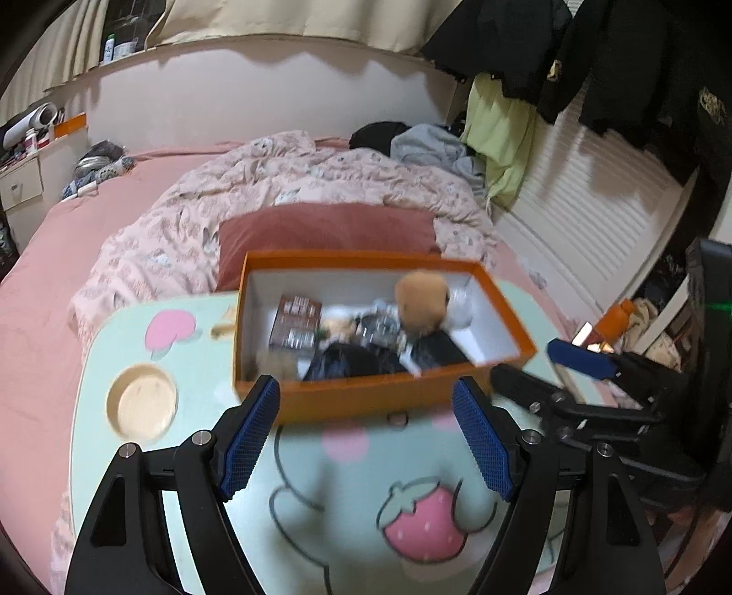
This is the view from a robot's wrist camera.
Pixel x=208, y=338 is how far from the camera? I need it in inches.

9.1 inches.

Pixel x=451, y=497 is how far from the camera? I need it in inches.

6.8 inches.

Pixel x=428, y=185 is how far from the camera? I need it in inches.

39.0 inches.

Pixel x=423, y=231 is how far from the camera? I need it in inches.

17.2 inches.

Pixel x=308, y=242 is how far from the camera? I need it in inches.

12.9 inches.

